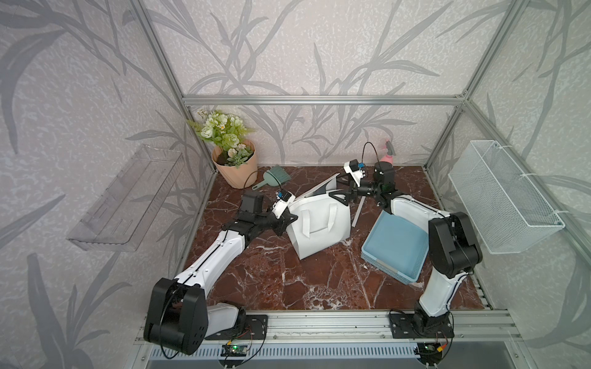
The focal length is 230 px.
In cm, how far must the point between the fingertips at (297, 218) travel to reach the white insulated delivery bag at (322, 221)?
9.6
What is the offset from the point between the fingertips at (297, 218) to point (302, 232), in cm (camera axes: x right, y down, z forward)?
1.9, 4.6, -1.9
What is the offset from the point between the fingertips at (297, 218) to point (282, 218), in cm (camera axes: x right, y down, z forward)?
-4.4, -1.4, -8.5
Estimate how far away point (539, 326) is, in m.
0.68
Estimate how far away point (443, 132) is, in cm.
110.0
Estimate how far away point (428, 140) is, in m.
1.16
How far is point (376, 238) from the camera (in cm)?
96.9
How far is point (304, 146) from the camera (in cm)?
118.8
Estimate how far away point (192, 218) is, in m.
1.08
